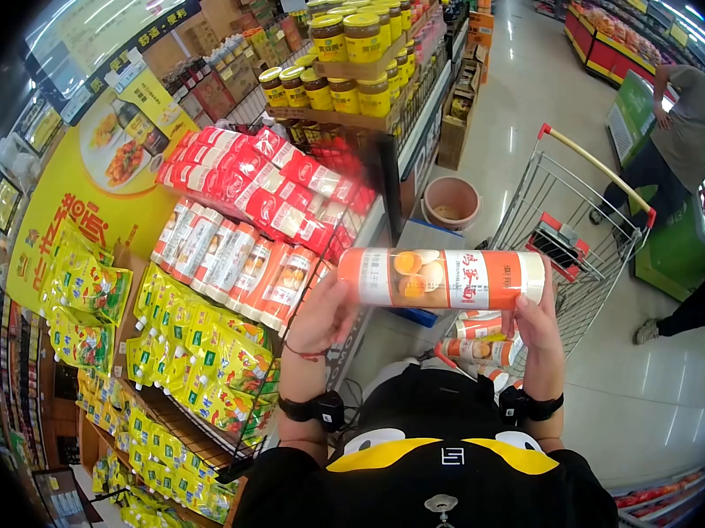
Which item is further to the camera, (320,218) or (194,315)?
(320,218)

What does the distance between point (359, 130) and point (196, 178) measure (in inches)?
21.09

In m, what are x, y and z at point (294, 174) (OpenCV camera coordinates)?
(-0.173, -0.263, 0.754)

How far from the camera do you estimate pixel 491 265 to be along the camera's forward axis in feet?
0.873

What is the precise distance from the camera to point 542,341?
26.2 centimetres

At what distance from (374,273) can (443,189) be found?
1.354 metres

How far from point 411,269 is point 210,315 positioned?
1.985 ft

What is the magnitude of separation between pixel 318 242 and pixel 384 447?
58.0 centimetres

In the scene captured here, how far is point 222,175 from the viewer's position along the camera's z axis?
701 millimetres

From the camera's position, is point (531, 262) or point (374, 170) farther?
point (374, 170)

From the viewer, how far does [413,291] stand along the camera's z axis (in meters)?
0.290

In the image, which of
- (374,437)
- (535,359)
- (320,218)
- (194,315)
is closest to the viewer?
(374,437)

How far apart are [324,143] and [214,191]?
396 mm

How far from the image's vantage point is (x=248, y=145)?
0.706 m

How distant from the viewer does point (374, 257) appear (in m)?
0.309

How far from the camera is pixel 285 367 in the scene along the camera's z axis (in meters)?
0.355

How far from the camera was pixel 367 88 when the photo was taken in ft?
1.988

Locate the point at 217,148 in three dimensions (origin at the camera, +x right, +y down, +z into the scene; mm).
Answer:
(-437, -368, 733)

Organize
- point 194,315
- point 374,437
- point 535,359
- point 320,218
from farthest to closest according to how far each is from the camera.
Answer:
point 320,218, point 194,315, point 535,359, point 374,437

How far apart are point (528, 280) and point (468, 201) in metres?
1.428

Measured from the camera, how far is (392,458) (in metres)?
0.210

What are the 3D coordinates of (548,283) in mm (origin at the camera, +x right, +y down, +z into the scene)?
(243, 25, 272)
